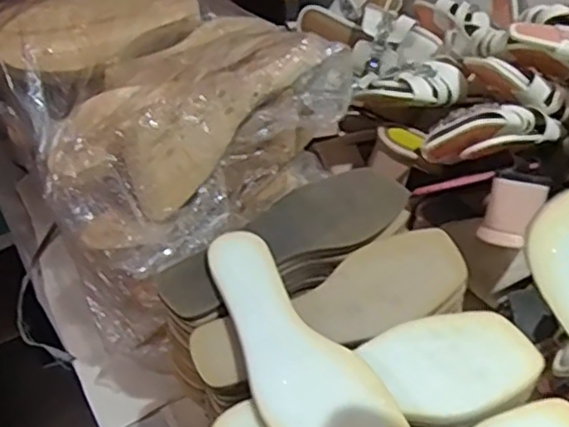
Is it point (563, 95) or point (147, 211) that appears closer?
point (147, 211)

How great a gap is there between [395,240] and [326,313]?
0.107 metres

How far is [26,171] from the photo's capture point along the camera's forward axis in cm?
92.7

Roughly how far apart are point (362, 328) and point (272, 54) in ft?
0.860

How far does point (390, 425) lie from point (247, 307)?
0.152m

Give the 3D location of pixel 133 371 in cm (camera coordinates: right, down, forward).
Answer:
(-15.6, 16.3, 67.4)

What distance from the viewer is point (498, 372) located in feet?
1.574

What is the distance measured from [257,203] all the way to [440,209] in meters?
0.243

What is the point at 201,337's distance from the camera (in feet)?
1.708

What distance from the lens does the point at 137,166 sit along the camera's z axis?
1.932ft

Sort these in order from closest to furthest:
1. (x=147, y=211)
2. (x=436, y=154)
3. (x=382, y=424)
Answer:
(x=382, y=424)
(x=147, y=211)
(x=436, y=154)

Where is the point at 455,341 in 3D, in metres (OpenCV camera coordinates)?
(0.130, 0.097, 0.496)

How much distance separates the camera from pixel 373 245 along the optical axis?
0.587 meters

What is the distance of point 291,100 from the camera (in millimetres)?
615

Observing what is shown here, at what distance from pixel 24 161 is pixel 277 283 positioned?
21.15 inches

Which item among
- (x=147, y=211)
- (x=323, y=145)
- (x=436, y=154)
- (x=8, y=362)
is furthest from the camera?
(x=8, y=362)

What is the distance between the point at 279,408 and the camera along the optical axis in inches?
17.76

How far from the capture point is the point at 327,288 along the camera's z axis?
557 mm

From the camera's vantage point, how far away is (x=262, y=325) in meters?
0.510

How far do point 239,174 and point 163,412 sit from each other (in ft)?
0.828

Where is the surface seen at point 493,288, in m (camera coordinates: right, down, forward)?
(0.219, 0.079, 0.688)

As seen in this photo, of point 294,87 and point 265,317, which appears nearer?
point 265,317

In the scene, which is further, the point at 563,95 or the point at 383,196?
the point at 563,95
